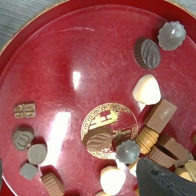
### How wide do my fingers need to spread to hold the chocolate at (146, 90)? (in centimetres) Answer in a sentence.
The estimated width of the chocolate at (146, 90) is 3.1cm.

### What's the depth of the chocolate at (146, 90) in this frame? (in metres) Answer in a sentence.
From where the picture was taken, the chocolate at (146, 90) is about 0.287m away.

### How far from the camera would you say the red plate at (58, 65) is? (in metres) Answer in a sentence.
The depth of the red plate at (58, 65) is 0.282m.

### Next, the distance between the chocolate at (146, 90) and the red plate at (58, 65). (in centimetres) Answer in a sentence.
Measured in 3D, the distance from the chocolate at (146, 90) to the red plate at (58, 65) is 10.3cm.

